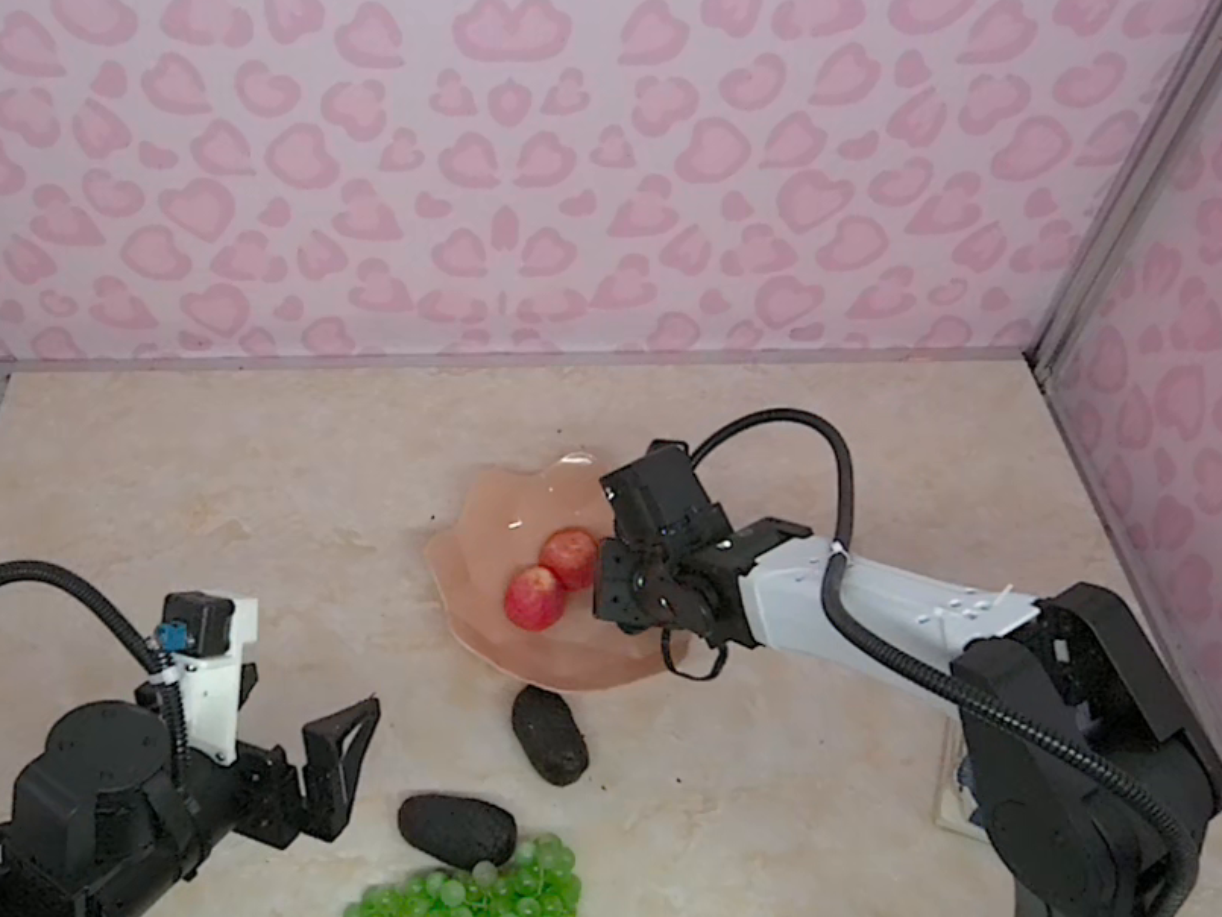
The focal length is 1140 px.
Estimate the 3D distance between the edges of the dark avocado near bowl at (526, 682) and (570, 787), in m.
0.089
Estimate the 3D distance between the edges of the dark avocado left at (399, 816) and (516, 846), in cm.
9.4
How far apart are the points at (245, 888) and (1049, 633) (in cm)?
60.6
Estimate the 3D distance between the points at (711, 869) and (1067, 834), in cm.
41.4
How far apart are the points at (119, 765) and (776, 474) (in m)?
0.787
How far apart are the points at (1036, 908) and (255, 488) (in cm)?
76.8
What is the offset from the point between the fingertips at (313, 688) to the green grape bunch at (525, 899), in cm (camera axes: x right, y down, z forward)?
14.2, 16.8, 8.7
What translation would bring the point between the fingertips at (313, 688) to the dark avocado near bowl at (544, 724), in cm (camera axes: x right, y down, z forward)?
16.3, 6.7, 18.9
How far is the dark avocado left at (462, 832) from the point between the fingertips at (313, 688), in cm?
21.2
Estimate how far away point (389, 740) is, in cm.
95.4
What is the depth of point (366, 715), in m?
0.685
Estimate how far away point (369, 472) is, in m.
1.145
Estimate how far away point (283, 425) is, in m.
1.185
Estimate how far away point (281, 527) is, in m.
1.099
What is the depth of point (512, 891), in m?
0.831
